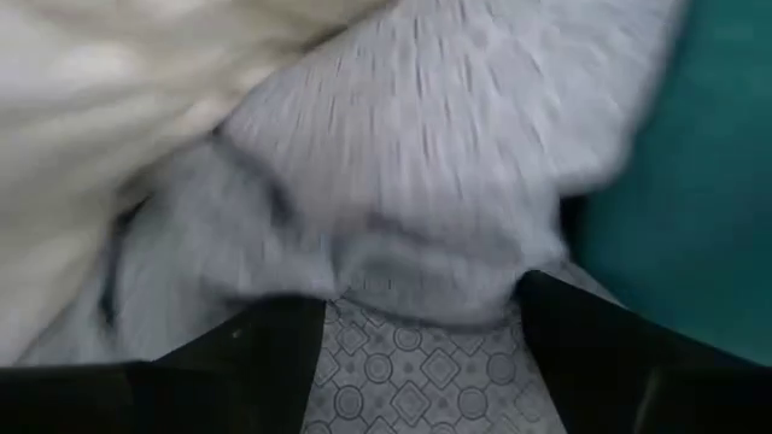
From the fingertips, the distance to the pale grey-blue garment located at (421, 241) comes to 0.9 inches.
